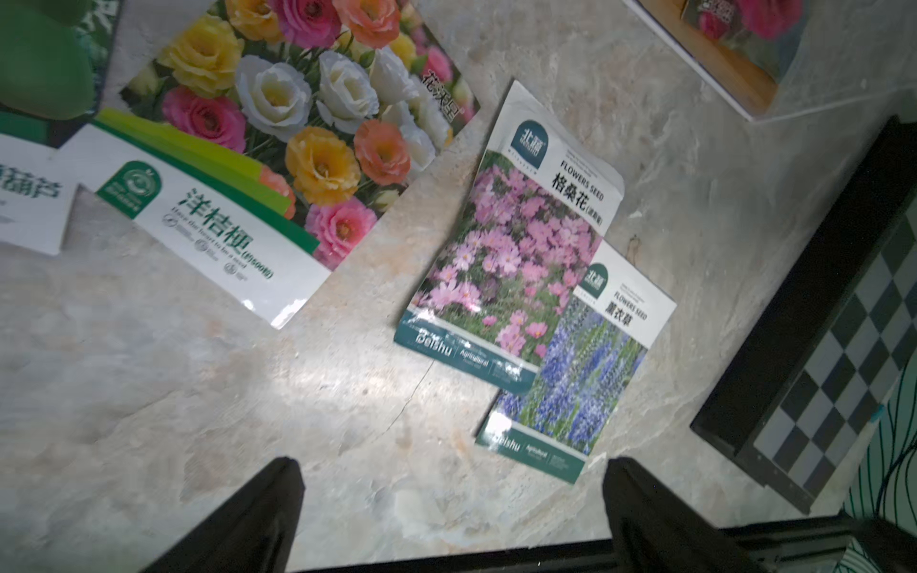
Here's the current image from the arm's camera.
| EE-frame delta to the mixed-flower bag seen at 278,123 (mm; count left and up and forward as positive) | +90, +85, +122 |
